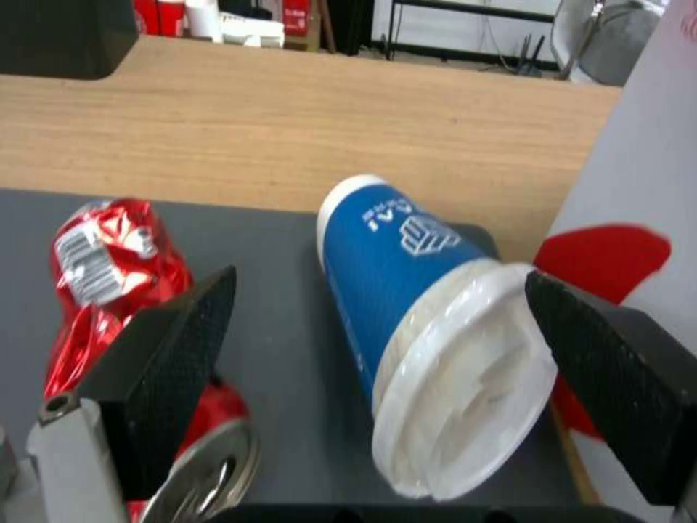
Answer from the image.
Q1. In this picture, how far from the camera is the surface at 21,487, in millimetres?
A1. In this image, the depth of the surface at 21,487 is roughly 63 millimetres.

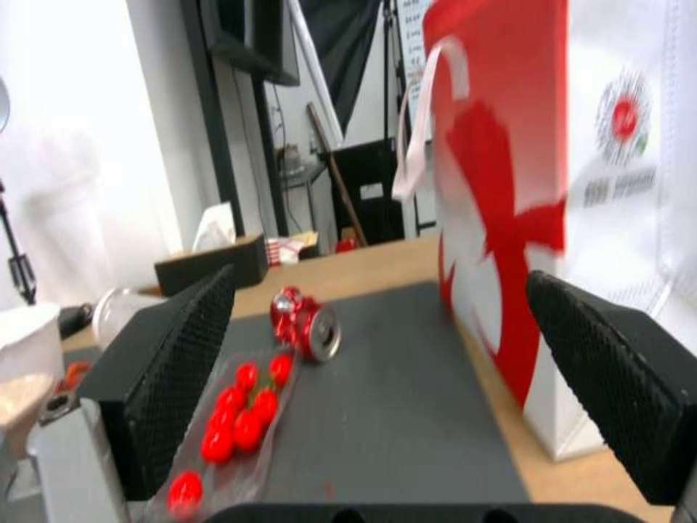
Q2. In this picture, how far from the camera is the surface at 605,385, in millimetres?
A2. In this image, the depth of the surface at 605,385 is roughly 86 millimetres.

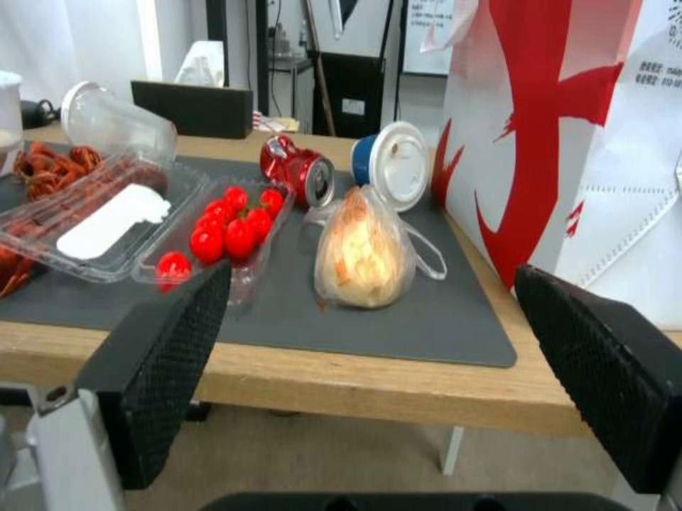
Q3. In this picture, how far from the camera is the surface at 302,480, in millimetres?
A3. In this image, the depth of the surface at 302,480 is roughly 1019 millimetres.

